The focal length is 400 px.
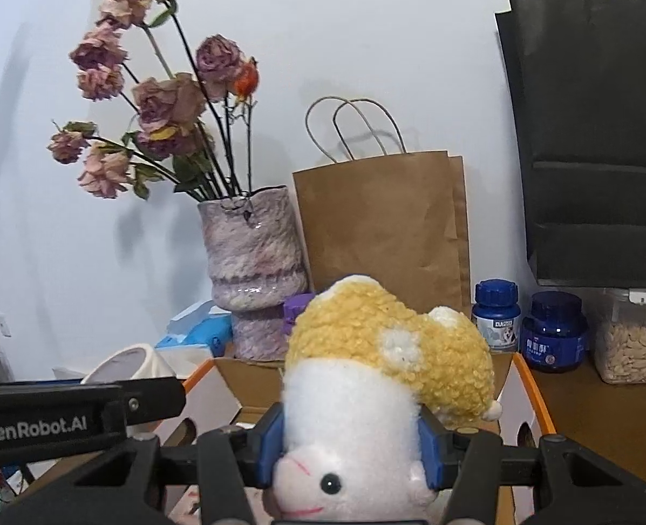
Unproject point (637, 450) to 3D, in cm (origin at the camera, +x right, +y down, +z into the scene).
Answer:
(29.2, 16.4, 25.6)

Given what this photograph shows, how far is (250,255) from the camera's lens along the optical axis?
0.49 meters

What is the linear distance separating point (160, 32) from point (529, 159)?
0.63 m

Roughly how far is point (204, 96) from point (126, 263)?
0.49m

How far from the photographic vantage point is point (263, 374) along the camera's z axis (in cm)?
41.9

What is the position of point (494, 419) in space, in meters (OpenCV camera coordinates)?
(0.168, 0.151, 0.344)

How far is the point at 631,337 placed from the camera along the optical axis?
13.57 inches

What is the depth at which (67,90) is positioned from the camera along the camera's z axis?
28.76 inches

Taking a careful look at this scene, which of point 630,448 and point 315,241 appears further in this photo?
point 315,241

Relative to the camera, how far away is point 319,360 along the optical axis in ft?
0.43

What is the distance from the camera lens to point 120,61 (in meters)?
0.38

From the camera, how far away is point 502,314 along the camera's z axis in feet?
1.46

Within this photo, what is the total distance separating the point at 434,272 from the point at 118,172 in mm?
406

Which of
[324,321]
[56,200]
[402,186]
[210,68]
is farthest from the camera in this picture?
[56,200]

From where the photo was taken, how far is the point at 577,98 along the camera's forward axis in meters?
0.32

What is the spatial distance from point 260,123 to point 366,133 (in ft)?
0.54

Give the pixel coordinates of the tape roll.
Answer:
[128, 365]

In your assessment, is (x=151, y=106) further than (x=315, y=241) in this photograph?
No
